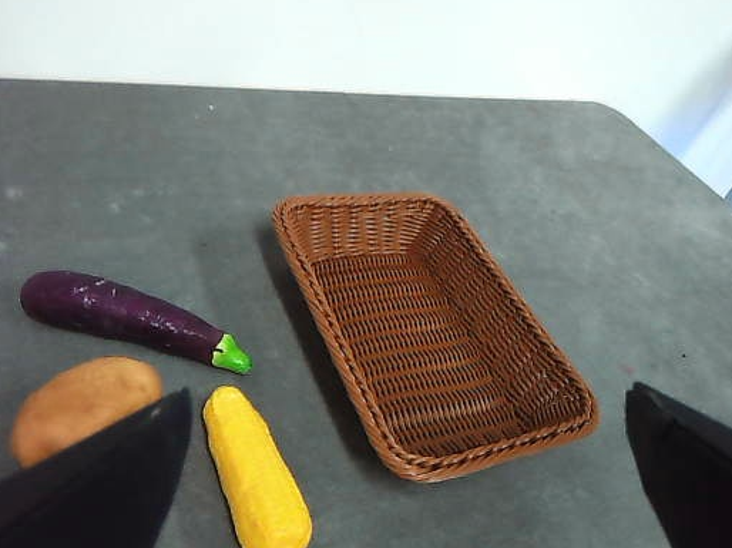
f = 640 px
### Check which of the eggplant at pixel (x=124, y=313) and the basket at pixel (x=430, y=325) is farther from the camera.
basket

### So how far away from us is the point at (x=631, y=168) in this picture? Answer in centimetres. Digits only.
99.3

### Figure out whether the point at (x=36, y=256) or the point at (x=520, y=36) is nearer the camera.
point at (x=36, y=256)

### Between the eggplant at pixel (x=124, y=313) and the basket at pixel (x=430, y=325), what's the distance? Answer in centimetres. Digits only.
26.3

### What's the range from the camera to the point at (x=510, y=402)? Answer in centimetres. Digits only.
55.0

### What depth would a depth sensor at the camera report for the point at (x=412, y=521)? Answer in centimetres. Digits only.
45.6

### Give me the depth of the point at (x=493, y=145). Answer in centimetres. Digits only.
92.3

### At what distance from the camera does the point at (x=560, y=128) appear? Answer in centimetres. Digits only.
103.0

